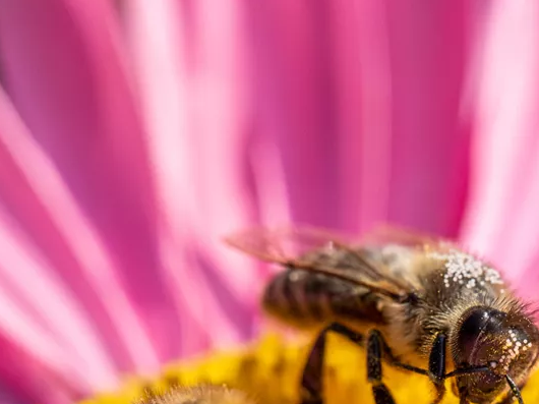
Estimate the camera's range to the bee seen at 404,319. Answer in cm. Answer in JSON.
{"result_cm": 10.1}
